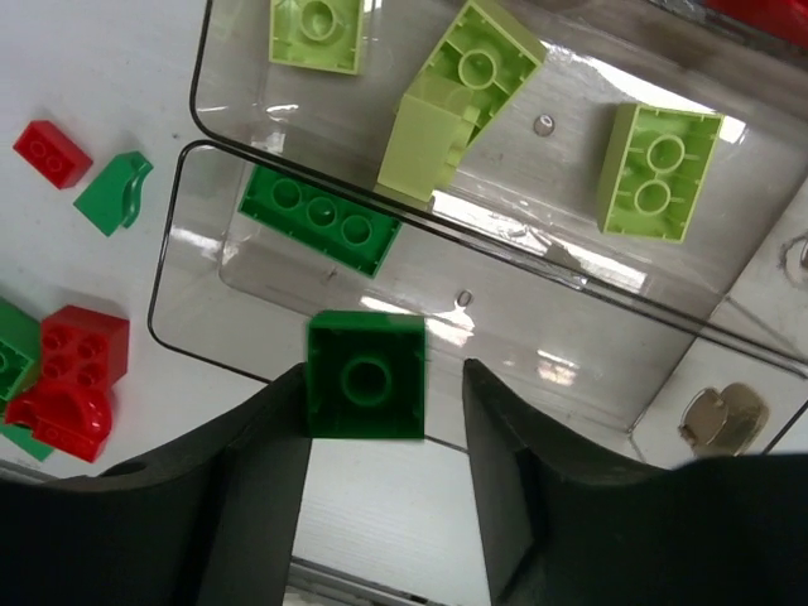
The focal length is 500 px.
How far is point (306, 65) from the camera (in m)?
0.174
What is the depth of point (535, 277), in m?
0.223
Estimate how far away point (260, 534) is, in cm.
9.0
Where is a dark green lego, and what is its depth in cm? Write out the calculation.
Position in the image: (366, 376)
Edges: (304, 374), (424, 376)
Size in the image = √((424 - 304)² + (376 - 374)²) = 120 px
Physical size ≈ 2.9 cm
Depth = focal length × physical size / size in the image = 500 × 2.9 / 120 = 12.1 cm
